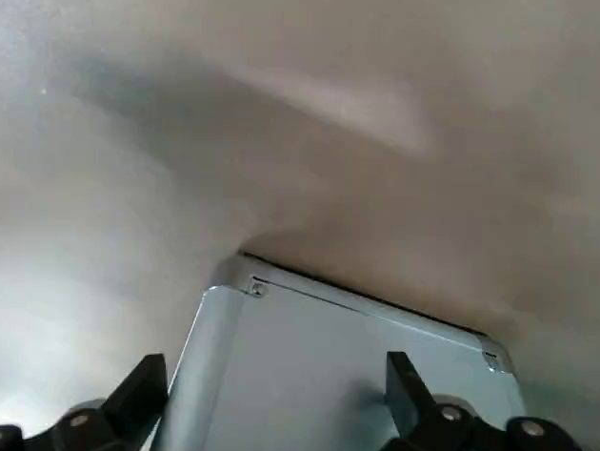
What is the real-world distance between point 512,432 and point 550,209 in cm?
8.6

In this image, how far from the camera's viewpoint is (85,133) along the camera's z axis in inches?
5.53

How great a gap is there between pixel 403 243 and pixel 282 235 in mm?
53

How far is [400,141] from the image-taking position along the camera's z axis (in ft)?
0.414

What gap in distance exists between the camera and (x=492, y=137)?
121 mm

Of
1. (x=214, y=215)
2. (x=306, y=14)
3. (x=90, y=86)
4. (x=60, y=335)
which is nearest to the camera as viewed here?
(x=306, y=14)

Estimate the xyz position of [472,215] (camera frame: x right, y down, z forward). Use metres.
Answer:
(0.068, -0.004, 0.144)

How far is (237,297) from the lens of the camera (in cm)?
14.8

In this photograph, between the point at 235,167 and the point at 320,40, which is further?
the point at 235,167

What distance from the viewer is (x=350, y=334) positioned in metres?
0.156

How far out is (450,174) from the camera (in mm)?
133

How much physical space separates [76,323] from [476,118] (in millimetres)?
265

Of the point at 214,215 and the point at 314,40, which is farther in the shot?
the point at 214,215

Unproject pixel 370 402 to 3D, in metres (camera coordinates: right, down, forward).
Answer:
(0.027, 0.067, 0.139)

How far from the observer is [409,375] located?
0.117m

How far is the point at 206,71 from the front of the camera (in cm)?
11.8

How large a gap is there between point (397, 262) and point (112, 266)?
0.148 m

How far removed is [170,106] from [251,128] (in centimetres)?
2.9

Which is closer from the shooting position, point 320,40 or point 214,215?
point 320,40

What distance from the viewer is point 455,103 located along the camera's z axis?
114 mm

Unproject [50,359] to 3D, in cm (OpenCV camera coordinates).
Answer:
(-20.3, 10.9, 29.7)

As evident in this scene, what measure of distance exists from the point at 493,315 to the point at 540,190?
0.258ft

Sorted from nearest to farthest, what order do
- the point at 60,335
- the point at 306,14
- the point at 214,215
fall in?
the point at 306,14, the point at 214,215, the point at 60,335
